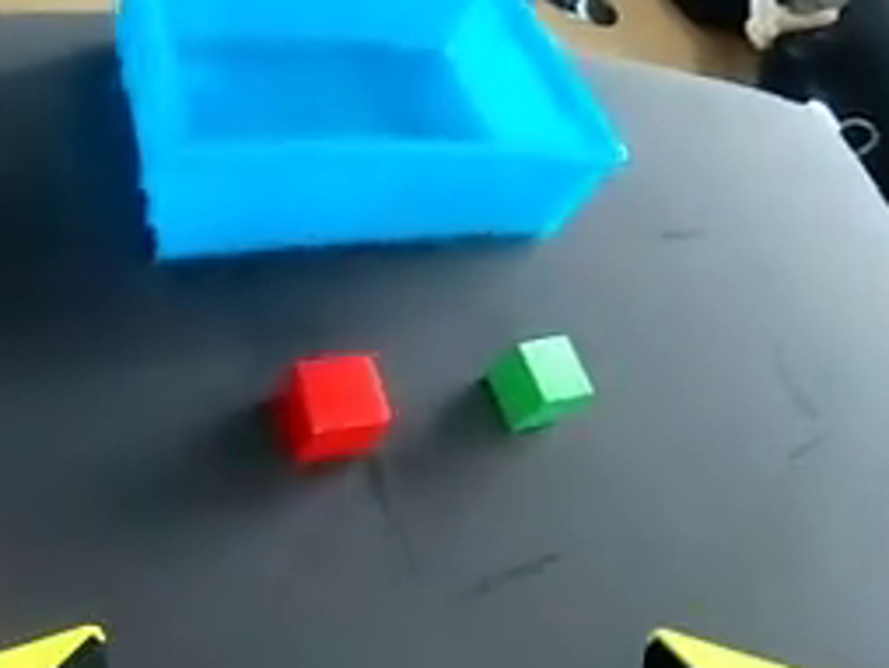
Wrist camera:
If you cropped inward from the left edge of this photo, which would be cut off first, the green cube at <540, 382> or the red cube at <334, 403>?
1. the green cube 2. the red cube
2. the red cube
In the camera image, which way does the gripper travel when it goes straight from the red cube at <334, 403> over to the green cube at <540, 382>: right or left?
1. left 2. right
2. right
